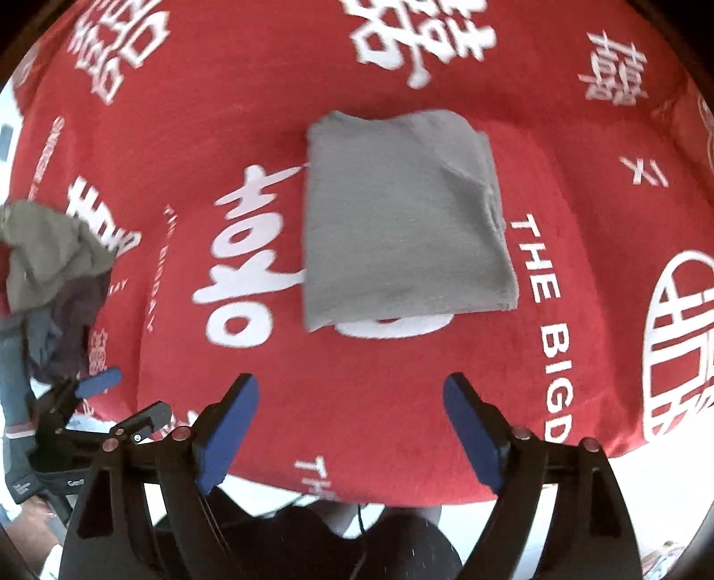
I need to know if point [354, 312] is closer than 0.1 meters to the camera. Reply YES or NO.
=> NO
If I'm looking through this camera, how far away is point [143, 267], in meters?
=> approximately 0.529 meters
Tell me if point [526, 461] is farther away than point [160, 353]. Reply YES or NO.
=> NO
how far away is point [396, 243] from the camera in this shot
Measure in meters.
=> approximately 0.238 meters
